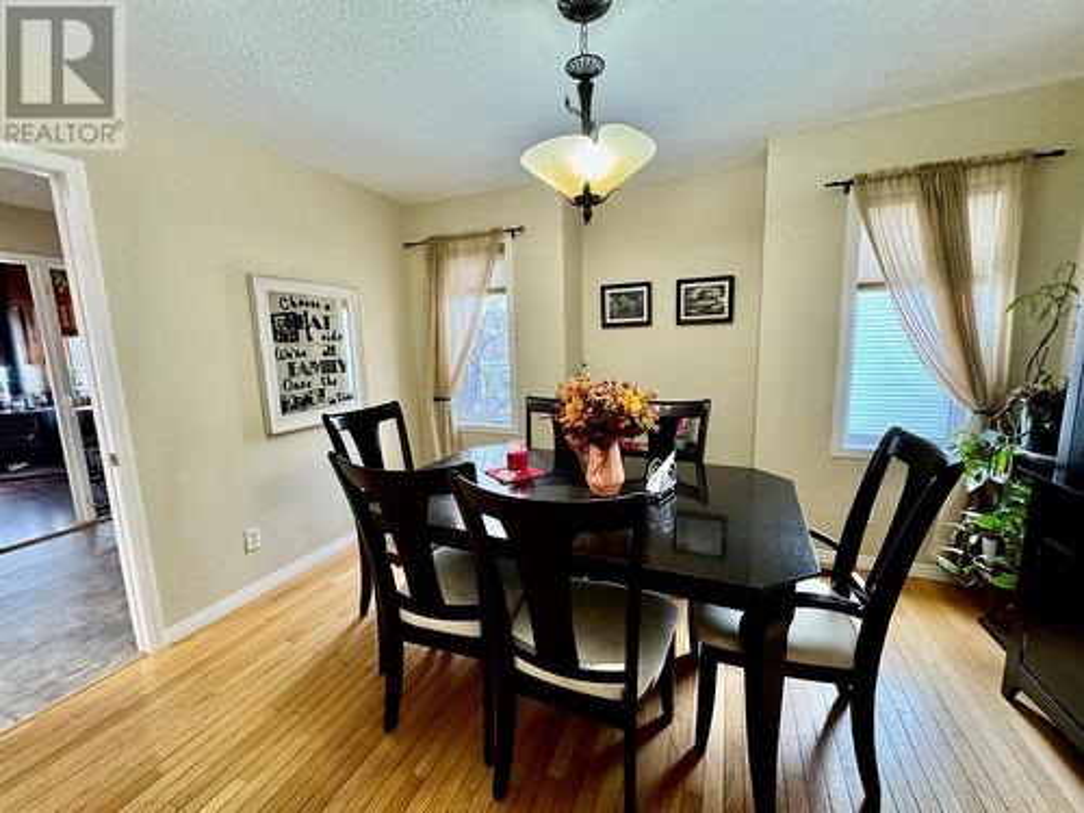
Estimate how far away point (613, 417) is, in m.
1.654
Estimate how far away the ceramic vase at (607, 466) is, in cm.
178.0
